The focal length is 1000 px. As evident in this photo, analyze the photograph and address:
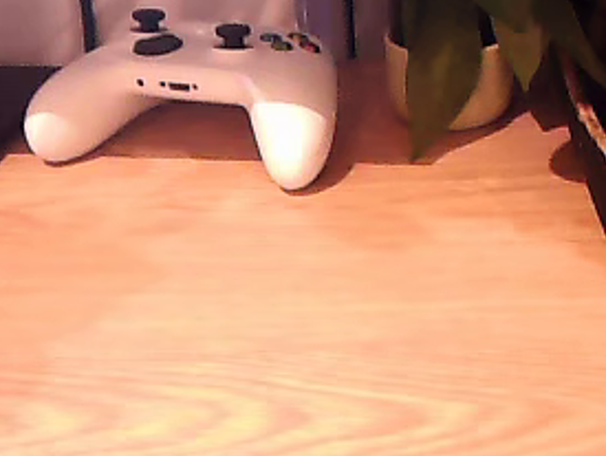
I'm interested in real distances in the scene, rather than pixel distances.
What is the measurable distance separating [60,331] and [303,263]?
10.0cm

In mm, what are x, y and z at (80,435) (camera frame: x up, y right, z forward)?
(-70, -74, 335)

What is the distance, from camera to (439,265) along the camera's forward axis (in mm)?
403

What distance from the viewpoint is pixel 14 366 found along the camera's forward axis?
37.0 centimetres

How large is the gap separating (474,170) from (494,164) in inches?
0.45

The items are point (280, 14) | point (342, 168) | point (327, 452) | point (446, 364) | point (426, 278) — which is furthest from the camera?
point (280, 14)

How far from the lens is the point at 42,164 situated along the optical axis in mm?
510

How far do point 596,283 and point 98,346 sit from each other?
192mm

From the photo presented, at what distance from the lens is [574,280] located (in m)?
0.386

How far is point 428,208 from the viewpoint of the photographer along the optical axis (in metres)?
0.443

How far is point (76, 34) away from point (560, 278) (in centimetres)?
34.7

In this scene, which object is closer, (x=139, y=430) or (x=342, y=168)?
(x=139, y=430)

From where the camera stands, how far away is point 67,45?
61.3 centimetres

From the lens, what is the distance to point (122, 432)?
334 millimetres

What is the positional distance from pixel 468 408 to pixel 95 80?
0.881ft

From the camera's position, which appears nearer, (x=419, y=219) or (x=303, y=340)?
(x=303, y=340)

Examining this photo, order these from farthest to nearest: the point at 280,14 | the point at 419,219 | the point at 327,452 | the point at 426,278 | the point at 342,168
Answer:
1. the point at 280,14
2. the point at 342,168
3. the point at 419,219
4. the point at 426,278
5. the point at 327,452

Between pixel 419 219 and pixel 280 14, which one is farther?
pixel 280 14

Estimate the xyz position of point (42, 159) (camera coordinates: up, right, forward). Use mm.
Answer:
(33, -129, 512)

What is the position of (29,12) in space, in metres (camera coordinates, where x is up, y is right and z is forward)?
(0.124, -0.158, 0.605)

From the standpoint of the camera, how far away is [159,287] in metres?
0.406

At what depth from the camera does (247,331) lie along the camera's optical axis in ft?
1.234

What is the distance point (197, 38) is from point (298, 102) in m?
0.075
